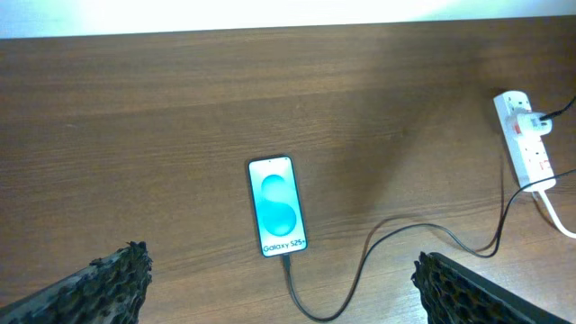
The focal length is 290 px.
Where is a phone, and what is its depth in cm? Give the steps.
Location: (281, 230)
Opposite edges: (268, 157), (285, 253)
Size in pixels = √((285 - 268)² + (253 - 157)²) = 97 px
Physical size ≈ 16.0 cm
Distance from the camera = focal length × physical size / size in pixels = 290 × 16.0 / 97 = 47.8 cm
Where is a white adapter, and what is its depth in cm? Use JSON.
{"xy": [523, 124], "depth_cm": 55.3}
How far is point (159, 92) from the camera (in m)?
0.505
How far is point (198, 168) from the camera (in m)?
0.487
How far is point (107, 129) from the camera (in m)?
0.477
